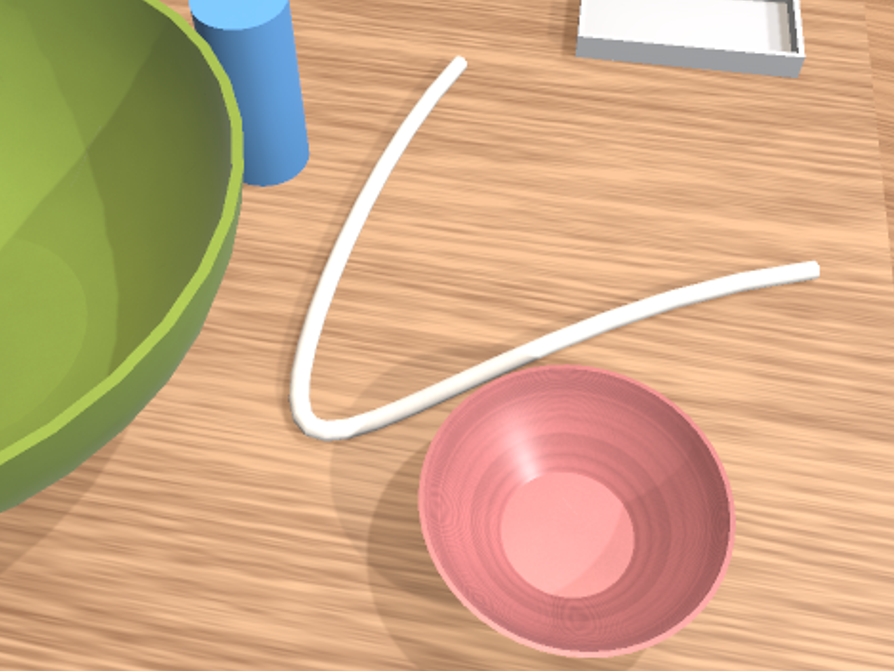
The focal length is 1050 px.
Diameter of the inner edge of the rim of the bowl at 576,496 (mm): 78 millimeters
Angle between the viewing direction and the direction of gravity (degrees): 34 degrees
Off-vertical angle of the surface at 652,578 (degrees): 49 degrees
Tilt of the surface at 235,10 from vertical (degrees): 90 degrees
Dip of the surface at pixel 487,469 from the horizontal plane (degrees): 42 degrees
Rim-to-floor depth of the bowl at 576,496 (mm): 22 millimeters
